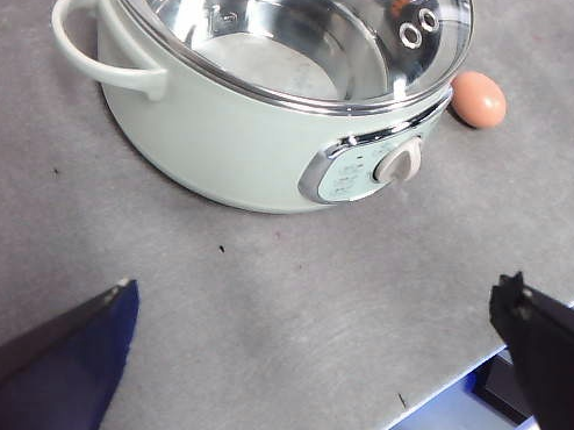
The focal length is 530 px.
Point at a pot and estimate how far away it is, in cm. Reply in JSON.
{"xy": [277, 63], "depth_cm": 46.1}
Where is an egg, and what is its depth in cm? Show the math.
Position in the image: (478, 101)
Edge pixels: (479, 73), (479, 127)
Apparent size = 127 - 73 = 54 px
True size ≈ 5.2 cm
Distance = focal length * true size / apparent size = 530 * 5.2 / 54 = 51.0 cm
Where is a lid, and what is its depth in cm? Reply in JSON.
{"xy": [359, 34], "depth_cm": 45.0}
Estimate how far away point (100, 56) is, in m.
0.351
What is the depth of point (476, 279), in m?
0.420
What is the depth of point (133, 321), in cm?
12.9
